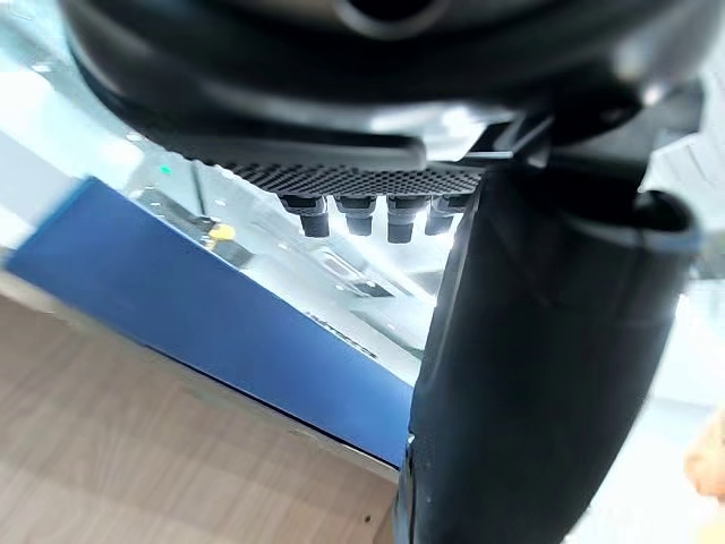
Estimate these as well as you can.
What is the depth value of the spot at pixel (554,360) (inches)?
1.8 in.
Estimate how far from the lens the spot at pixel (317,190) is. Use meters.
0.092 m.
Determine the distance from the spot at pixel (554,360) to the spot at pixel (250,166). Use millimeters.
65 mm.
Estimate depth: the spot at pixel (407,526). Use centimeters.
7.8 cm.
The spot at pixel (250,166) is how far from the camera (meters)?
0.068 m.
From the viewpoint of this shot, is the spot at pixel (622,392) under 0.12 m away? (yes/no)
Yes.
